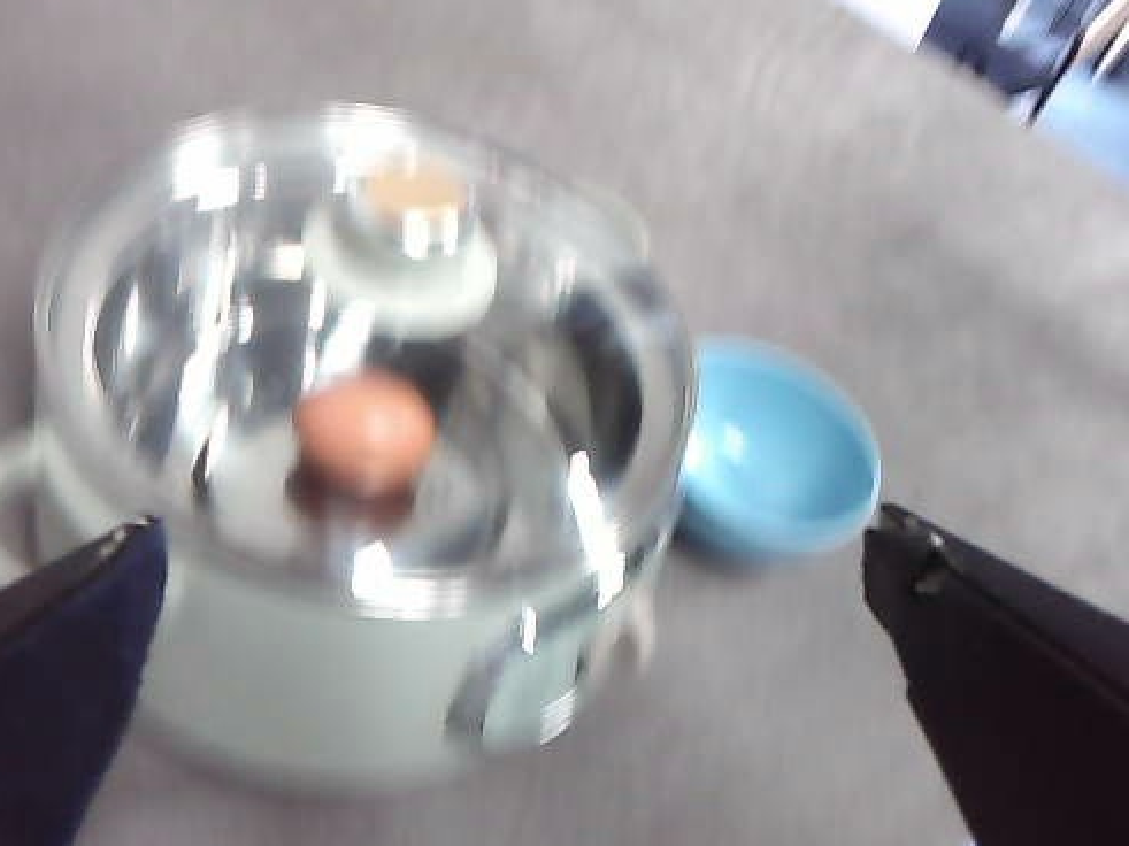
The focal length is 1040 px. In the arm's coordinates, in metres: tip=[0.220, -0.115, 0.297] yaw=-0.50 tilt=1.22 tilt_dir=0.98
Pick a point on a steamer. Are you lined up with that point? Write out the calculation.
Steamer: pixel (346, 679)
Spot straight below the gripper: below the image
Error right in the image ~ -0.012 m
Error up in the image ~ 0.095 m
Image right, in the arm's axes = (cos(yaw), sin(yaw)) = (cos(-0.50), sin(-0.50)) = (0.878, -0.479)
Image up, in the arm's axes = (-sin(yaw), cos(yaw)) = (0.479, 0.878)
Move = error right * image right + error up * image up = -0.012 * (0.878, -0.479) + 0.095 * (0.479, 0.878) = (0.035, 0.089) m
Goal = tip + move = (0.220, -0.115) + (0.035, 0.089) = (0.255, -0.026) m
Distance to move = sqrt(0.035**2 + 0.089**2) = 0.096 m
Lined up (within 0.02 m)? 0.096 >= 0.02, so no
